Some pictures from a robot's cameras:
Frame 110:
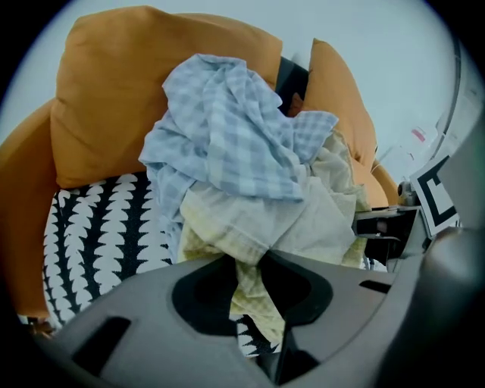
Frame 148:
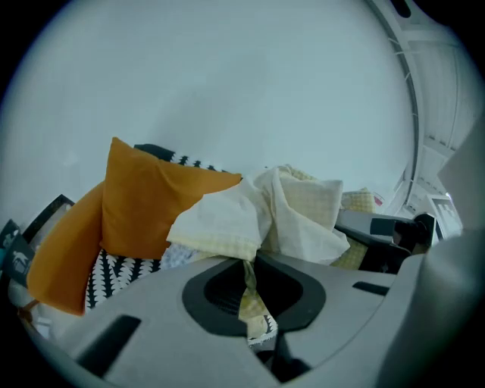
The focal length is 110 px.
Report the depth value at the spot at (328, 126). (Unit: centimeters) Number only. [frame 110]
13.2

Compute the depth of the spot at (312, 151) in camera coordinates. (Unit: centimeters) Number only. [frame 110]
14.2

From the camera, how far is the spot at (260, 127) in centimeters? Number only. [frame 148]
50.1

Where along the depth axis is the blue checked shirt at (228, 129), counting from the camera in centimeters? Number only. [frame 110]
8.1

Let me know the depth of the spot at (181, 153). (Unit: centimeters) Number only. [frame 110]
9.1

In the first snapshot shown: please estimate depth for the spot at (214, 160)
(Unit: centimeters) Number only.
7.6

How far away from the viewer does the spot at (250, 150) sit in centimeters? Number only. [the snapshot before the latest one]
8.4

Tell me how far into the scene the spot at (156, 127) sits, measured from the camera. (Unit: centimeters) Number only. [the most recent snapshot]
40.2

